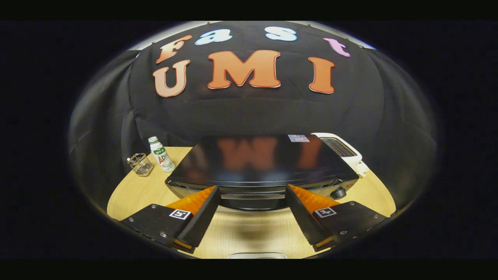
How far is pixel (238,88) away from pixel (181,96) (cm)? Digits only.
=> 36.4
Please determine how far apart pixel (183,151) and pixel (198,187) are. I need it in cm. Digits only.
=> 58.1
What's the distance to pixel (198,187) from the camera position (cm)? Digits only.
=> 19.4
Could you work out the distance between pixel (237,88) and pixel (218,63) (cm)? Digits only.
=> 20.5
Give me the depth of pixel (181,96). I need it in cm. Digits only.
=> 64.7
